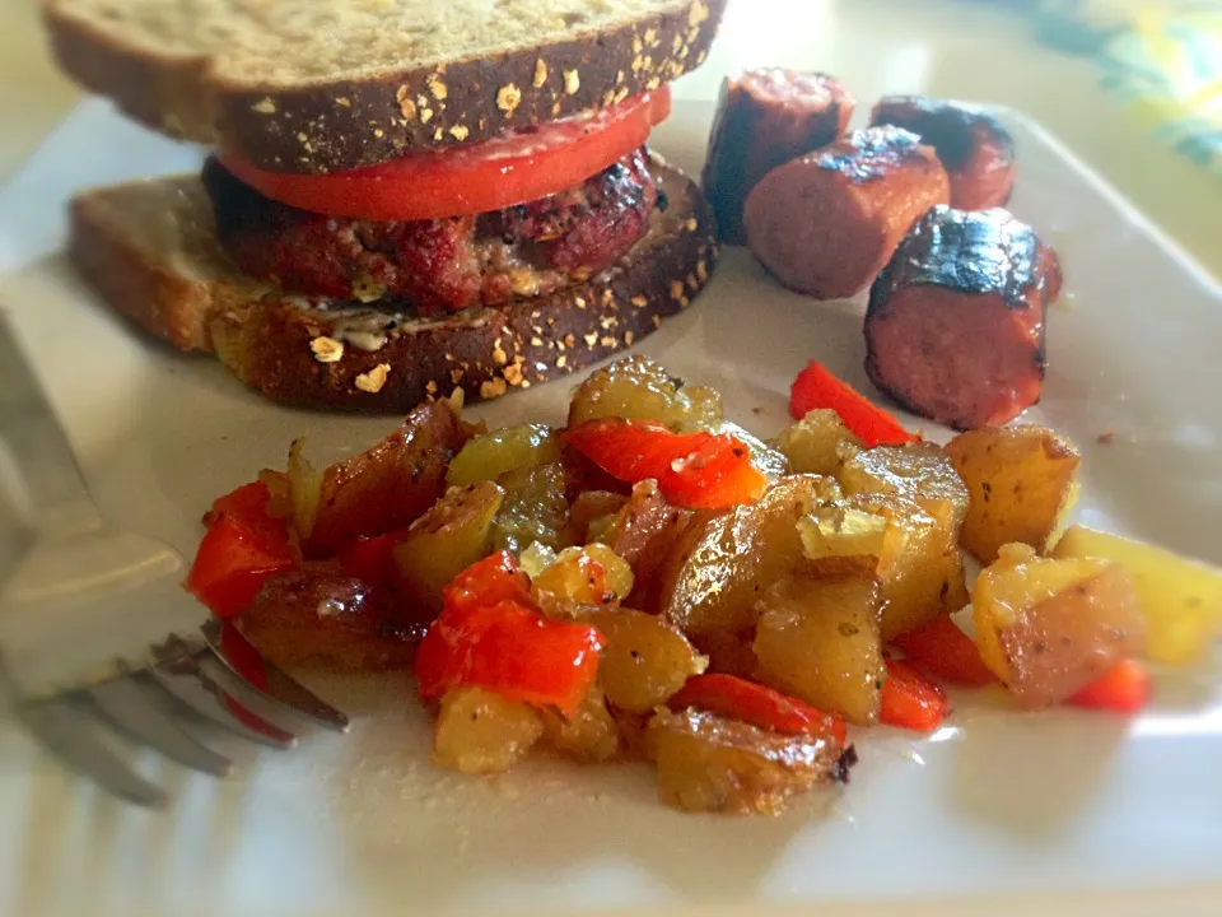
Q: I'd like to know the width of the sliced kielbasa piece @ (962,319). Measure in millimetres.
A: roughly 31 millimetres
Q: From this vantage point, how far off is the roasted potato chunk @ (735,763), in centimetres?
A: roughly 19.0 centimetres
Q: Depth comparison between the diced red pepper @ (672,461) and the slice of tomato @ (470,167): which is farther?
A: the slice of tomato
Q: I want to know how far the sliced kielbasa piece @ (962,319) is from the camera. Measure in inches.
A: roughly 10.2 inches
